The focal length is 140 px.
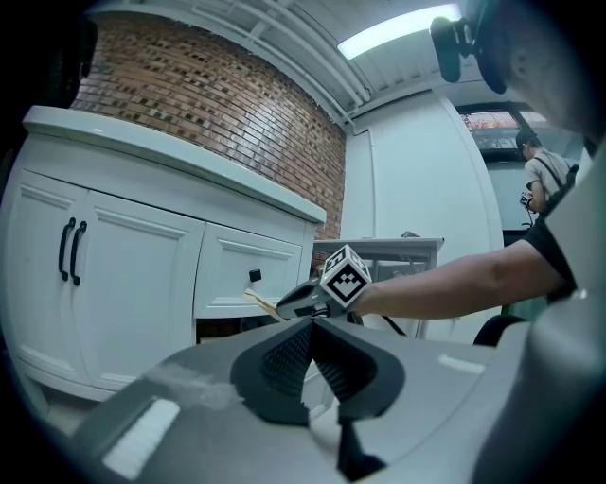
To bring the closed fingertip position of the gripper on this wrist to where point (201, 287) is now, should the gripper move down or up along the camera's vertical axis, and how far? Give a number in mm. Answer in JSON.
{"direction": "down", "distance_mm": 46}

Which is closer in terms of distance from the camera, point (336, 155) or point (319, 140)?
point (319, 140)

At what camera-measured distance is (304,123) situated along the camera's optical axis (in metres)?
1.103

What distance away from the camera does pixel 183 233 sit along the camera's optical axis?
25.0 centimetres

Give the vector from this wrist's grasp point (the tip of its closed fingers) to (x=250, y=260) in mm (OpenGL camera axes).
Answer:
(-149, 11, -243)

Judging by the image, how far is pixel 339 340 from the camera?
7.3 cm

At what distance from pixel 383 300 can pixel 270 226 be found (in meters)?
0.330

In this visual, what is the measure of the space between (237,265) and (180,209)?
0.599ft

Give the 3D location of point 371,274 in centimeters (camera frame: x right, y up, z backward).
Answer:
(53.7, -25.0, -109.0)

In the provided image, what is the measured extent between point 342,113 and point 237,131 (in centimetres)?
144.6

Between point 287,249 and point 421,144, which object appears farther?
point 421,144

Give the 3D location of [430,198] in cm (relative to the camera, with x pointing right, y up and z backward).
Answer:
(97.4, 35.3, -88.1)

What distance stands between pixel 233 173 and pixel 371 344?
0.370 m

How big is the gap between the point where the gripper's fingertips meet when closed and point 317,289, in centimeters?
17.3

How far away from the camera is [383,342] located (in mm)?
61

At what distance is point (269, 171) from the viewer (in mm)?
888

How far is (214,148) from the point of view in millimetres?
644

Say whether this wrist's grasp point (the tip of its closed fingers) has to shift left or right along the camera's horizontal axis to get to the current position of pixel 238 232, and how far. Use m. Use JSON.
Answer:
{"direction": "left", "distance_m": 0.172}

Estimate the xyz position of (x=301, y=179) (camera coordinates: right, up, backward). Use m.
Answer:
(-0.031, 0.517, -1.078)

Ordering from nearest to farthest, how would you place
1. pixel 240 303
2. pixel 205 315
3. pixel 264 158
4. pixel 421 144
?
1. pixel 205 315
2. pixel 240 303
3. pixel 264 158
4. pixel 421 144

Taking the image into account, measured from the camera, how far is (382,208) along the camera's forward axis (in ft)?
3.756

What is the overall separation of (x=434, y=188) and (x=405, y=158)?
0.411 meters

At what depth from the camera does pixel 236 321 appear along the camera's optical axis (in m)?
0.703

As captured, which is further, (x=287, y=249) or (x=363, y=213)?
(x=363, y=213)

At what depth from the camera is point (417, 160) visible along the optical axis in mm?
975

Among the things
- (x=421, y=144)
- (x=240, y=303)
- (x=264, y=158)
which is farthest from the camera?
(x=421, y=144)

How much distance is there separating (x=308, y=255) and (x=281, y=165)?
0.787 metres
